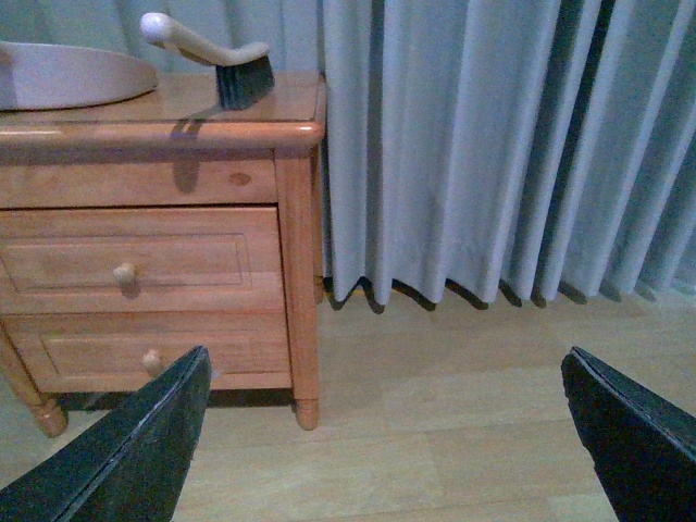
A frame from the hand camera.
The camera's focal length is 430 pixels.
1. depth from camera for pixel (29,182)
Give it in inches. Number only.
18.3
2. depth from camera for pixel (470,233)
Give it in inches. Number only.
34.4
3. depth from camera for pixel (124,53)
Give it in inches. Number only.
27.5
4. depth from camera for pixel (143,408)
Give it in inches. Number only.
3.0
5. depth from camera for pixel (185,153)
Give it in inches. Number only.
18.0
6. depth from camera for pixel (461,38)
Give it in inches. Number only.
28.2
